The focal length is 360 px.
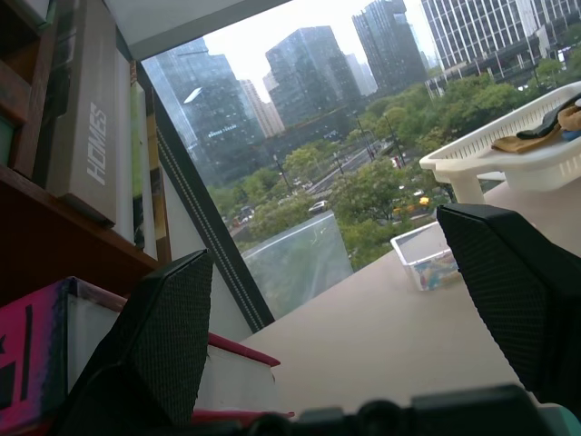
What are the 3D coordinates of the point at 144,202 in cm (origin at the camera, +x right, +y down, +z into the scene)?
(-11.3, -1.4, 27.6)

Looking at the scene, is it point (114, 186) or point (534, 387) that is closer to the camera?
point (534, 387)

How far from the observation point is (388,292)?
51.8 cm

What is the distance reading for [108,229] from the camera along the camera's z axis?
0.222 m

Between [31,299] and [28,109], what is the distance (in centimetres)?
15.5

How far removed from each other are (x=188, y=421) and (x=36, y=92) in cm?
22.2

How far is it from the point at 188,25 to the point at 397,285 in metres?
0.722

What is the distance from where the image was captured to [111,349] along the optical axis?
0.210 feet

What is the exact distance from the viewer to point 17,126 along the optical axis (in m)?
0.187

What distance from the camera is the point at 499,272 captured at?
0.075 meters

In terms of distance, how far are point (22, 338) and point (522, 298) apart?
0.111m

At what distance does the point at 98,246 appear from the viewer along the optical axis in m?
0.214

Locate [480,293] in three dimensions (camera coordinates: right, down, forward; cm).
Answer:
(4.5, 1.8, 8.4)

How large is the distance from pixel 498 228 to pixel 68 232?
20.9 centimetres

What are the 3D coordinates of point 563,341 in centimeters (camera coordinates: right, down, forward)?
(4.7, 2.1, 6.0)

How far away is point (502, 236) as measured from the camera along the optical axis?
2.89 inches

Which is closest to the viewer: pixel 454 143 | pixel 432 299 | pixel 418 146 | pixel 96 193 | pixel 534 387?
pixel 534 387

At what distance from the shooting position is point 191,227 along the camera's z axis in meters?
0.789

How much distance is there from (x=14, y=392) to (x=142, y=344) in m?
0.037

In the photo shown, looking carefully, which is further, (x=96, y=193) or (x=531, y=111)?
(x=531, y=111)

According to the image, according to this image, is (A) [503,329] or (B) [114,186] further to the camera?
(B) [114,186]

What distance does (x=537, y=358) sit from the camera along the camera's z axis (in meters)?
0.066

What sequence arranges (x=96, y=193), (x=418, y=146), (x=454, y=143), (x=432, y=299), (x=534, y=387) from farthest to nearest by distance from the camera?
(x=418, y=146)
(x=454, y=143)
(x=432, y=299)
(x=96, y=193)
(x=534, y=387)
